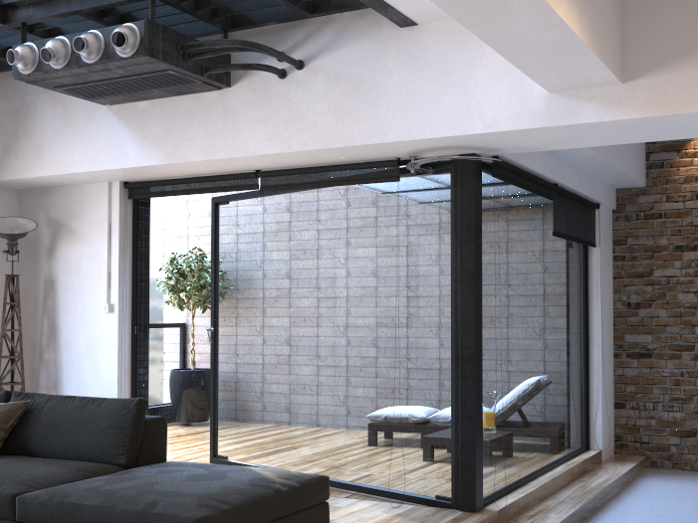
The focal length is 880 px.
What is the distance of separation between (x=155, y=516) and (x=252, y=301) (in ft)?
10.1

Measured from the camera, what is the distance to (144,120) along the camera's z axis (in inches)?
221

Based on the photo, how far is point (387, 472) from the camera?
17.9ft

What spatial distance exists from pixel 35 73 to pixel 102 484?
2.42 m

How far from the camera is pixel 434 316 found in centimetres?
524

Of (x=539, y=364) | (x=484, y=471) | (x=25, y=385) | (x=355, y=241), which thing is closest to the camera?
(x=484, y=471)

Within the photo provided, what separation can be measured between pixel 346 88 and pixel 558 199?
2136mm

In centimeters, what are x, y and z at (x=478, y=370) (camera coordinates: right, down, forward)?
(74, 63, 502)

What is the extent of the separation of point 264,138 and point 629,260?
3.87 metres

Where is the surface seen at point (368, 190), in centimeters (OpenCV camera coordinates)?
(13, -46, 569)

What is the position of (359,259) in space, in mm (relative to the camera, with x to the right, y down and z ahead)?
(72, -15, 5723)

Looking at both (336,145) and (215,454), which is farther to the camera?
(215,454)

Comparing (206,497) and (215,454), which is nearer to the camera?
(206,497)

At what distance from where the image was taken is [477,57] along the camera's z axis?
4.53 metres

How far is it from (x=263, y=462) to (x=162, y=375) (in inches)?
141

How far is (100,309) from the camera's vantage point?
6.26 meters

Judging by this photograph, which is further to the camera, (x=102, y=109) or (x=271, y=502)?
(x=102, y=109)

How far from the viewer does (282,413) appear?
6.22 metres

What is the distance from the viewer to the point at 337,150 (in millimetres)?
5016

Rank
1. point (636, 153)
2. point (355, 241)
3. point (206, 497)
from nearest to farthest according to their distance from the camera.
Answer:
point (206, 497) → point (355, 241) → point (636, 153)

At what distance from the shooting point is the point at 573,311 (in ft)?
22.9

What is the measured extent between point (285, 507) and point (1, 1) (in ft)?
11.0

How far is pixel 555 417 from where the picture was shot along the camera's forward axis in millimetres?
6470
